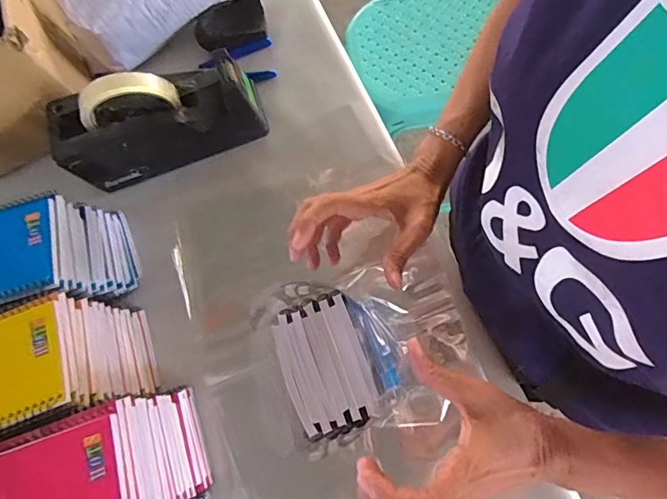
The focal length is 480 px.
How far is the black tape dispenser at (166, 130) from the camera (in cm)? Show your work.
Endpoints: (51, 156), (254, 88)
Physical size ≈ 23.1 cm
Apparent size = √((254 − 51)² + (156 − 88)²) = 214 px
Depth = focal length × physical size ÷ apparent size = 480 × 23.1 ÷ 214 = 51.8 cm
